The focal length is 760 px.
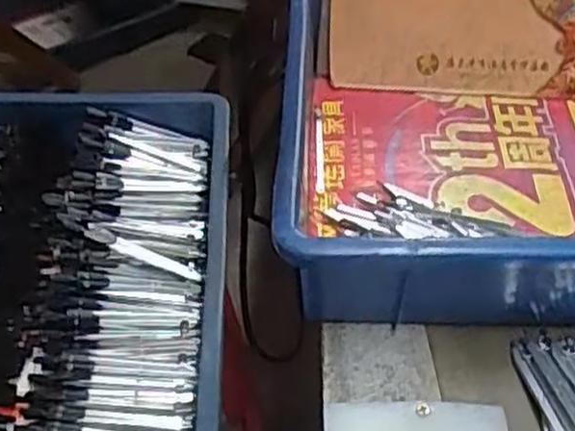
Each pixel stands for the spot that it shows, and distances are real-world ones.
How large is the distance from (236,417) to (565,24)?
76.7 cm

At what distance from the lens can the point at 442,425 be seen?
0.364 metres

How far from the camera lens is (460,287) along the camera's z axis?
408 millimetres

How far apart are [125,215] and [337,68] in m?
0.220

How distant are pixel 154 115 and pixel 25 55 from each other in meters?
0.718

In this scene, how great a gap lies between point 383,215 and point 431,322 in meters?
0.075

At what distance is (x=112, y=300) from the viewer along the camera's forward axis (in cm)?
60.0

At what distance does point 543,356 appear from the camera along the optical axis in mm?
387

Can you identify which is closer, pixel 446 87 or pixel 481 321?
pixel 481 321

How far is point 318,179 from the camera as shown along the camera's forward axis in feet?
1.653

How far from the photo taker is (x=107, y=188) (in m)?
0.671

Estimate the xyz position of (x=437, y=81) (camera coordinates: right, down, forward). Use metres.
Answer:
(0.112, -0.098, 0.561)

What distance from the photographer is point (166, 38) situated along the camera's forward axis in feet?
5.287

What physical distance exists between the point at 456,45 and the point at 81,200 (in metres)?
0.324

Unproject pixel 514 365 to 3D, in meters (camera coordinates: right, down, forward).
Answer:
(0.125, 0.082, 0.397)

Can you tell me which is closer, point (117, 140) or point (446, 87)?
point (446, 87)

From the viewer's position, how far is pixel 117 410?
540mm

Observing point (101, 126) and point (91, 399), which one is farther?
point (101, 126)

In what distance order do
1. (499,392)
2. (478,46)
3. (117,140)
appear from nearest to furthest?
(499,392) → (478,46) → (117,140)

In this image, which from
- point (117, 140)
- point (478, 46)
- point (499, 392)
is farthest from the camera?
point (117, 140)

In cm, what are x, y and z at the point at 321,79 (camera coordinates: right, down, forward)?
(2.8, -9.7, 56.9)

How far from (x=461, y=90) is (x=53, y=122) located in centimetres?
36.5

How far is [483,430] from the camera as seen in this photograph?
361 mm
